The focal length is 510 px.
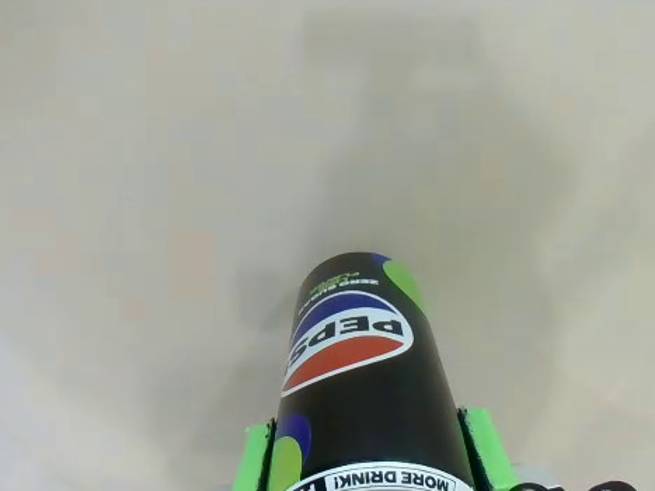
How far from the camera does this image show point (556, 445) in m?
0.253

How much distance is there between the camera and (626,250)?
0.228 metres

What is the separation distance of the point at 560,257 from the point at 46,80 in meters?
0.278

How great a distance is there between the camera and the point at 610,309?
0.235 m

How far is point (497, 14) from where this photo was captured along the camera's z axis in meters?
0.212

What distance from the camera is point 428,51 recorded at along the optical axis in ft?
0.716

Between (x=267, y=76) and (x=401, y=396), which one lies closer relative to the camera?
(x=401, y=396)

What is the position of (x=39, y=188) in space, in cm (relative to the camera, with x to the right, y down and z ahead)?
(-15.5, -3.3, 24.6)

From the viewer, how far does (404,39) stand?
21.8 centimetres

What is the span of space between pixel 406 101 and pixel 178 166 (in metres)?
0.111

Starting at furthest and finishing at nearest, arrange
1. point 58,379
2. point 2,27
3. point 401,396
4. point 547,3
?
point 58,379 > point 2,27 > point 547,3 > point 401,396

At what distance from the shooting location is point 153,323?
25.6cm

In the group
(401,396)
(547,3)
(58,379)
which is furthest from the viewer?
(58,379)

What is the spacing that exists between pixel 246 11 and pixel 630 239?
21.8cm

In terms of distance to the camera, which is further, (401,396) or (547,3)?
(547,3)

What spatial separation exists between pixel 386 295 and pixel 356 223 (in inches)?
2.70

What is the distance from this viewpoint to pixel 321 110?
8.96 inches

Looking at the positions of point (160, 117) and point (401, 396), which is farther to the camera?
point (160, 117)

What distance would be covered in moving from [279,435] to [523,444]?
19.0 cm

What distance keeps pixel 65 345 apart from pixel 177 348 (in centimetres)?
7.2

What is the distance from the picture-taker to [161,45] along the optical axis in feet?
0.742

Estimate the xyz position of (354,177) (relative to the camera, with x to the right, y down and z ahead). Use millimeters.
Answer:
(12, -31, 233)

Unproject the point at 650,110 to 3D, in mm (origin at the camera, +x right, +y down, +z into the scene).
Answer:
(159, -71, 213)
